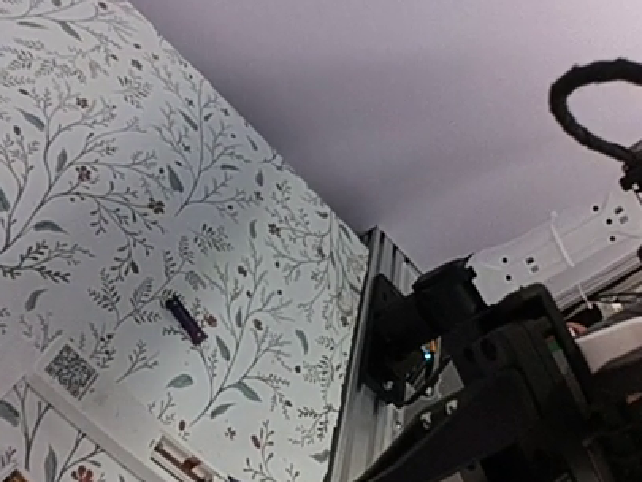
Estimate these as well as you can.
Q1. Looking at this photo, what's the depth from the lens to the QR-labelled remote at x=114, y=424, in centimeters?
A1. Approximately 29.9 centimeters.

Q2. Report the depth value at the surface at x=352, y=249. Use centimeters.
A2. About 72.3 centimeters from the camera.

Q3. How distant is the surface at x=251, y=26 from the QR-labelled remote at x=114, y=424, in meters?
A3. Straight line: 0.558 meters.

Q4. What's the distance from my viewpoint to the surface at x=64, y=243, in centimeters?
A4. It's roughly 37.0 centimeters from the lens.

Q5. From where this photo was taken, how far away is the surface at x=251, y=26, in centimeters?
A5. Looks like 68.8 centimeters.

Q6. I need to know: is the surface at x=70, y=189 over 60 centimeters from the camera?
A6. No

